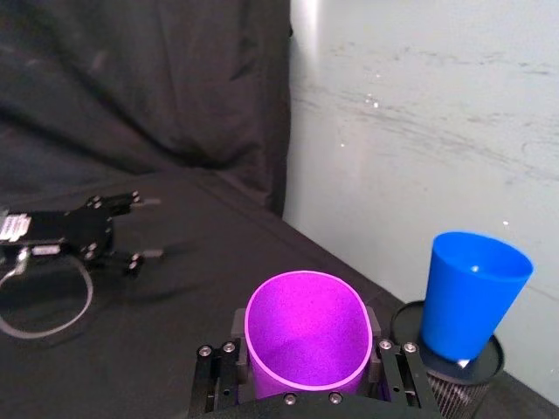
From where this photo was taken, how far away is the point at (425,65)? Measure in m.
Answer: 0.636 m or so.
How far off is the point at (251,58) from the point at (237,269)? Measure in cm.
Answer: About 47.2 cm.
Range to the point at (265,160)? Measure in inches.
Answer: That's 32.9 in.
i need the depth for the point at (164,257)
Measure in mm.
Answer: Maybe 517 mm.
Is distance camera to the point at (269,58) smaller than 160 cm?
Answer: Yes
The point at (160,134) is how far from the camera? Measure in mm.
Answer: About 767 mm.
